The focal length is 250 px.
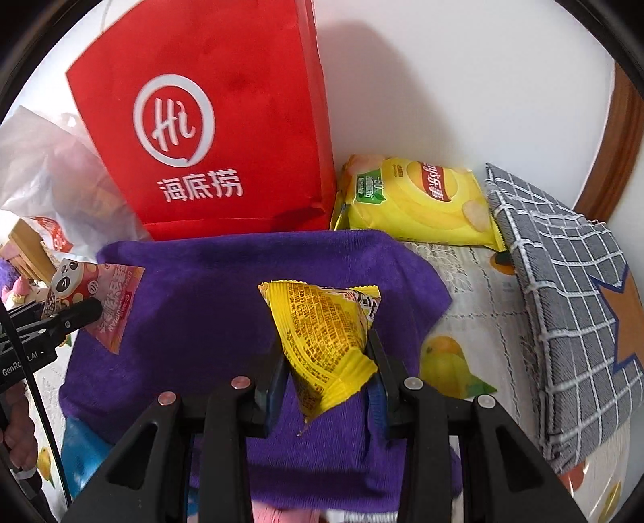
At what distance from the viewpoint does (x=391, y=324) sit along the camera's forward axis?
0.165m

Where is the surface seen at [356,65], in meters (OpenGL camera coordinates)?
(0.031, 0.223, -0.195)

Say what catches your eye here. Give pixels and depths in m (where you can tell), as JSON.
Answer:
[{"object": "grey checked cloth", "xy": [564, 290]}, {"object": "yellow snack packet", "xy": [326, 342], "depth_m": 0.087}, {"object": "purple towel", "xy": [201, 298], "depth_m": 0.219}, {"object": "yellow chips bag", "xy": [419, 201], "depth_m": 0.222}, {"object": "panda packet", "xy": [101, 298]}]

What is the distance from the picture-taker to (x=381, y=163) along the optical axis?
9.66 inches

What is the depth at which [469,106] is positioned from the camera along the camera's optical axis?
0.210m

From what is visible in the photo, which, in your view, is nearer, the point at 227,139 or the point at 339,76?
the point at 227,139

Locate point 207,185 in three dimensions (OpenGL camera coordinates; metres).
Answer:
(-0.103, 0.076, -0.185)

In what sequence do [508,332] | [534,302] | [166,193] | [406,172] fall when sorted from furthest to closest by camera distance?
[406,172] → [166,193] → [508,332] → [534,302]

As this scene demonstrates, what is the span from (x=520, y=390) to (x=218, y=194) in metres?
0.308

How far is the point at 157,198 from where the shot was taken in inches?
7.88

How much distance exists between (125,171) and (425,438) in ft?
0.970

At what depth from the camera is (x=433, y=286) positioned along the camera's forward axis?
0.186 meters

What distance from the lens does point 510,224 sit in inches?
7.15

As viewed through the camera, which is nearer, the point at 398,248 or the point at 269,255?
the point at 398,248

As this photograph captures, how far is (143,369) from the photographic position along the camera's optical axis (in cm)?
17.4

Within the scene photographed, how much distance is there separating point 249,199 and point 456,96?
26.1 centimetres

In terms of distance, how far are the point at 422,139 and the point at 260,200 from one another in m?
0.212

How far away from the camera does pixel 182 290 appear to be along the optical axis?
0.225 metres
